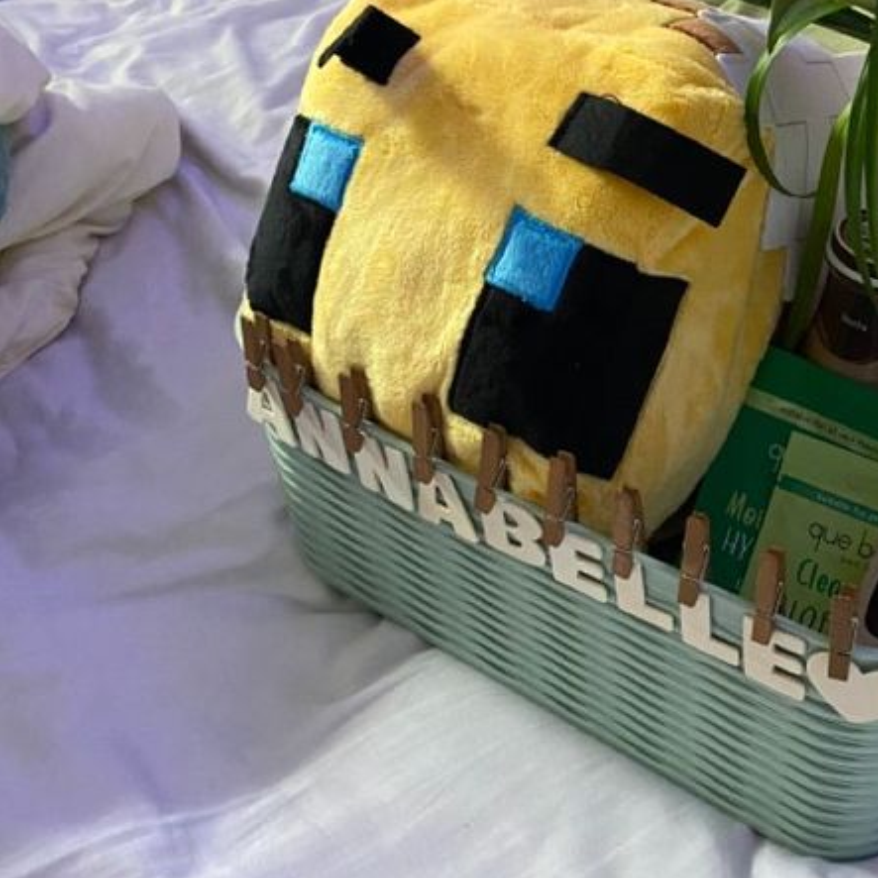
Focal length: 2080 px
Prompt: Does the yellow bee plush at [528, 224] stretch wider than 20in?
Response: no

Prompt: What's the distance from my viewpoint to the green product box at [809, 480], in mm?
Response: 846mm from the camera.

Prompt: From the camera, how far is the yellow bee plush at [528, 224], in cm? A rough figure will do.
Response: It's about 86cm away.

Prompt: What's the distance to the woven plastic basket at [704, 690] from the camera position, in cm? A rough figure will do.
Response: Roughly 83cm from the viewpoint.

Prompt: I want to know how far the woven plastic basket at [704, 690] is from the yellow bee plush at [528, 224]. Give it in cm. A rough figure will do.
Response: Roughly 20cm.

